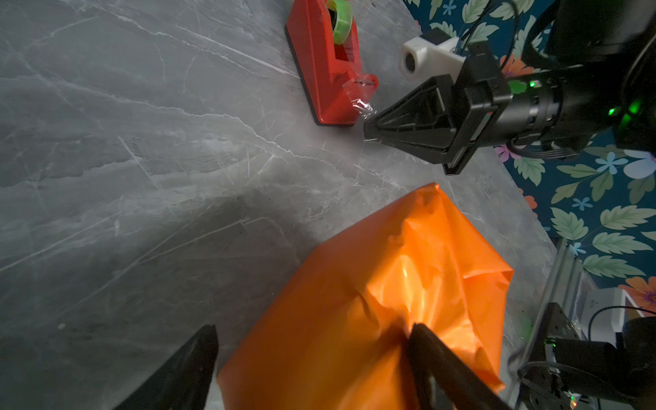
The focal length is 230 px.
the red tape dispenser at (x=319, y=27) distance from fingertips - 27.8 cm.
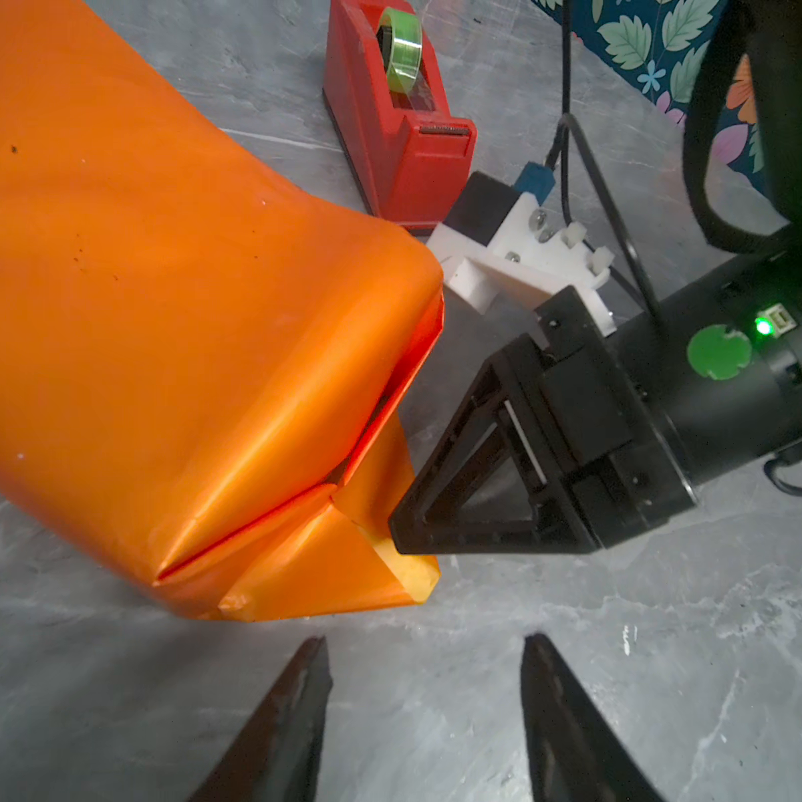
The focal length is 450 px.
the red tape dispenser at (x=408, y=146) distance from fingertips - 24.3 cm.
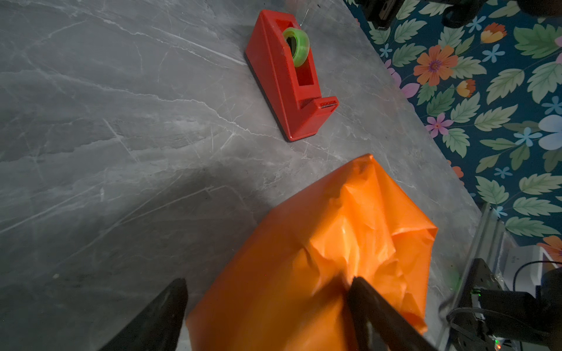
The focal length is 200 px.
the red tape dispenser at (x=278, y=50) distance from fingertips - 24.6 cm.
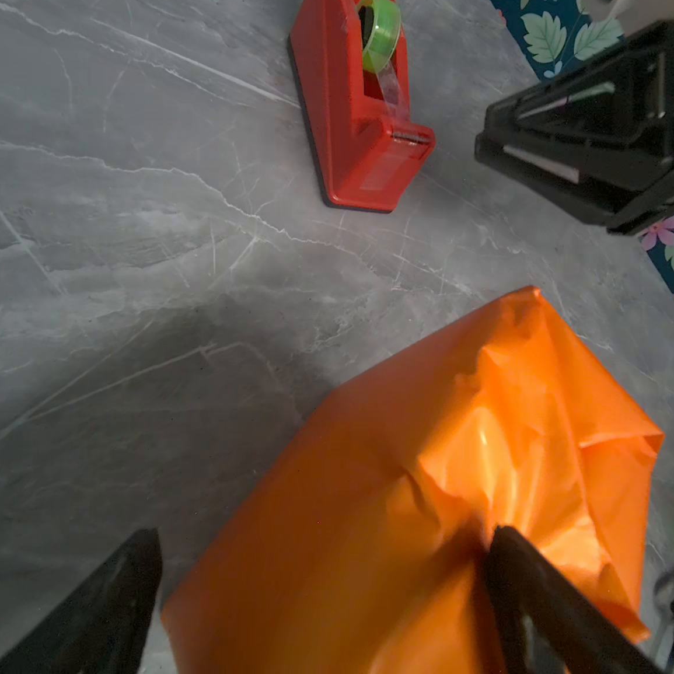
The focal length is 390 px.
the red tape dispenser at (x=374, y=147) distance from fingertips - 21.5 cm.
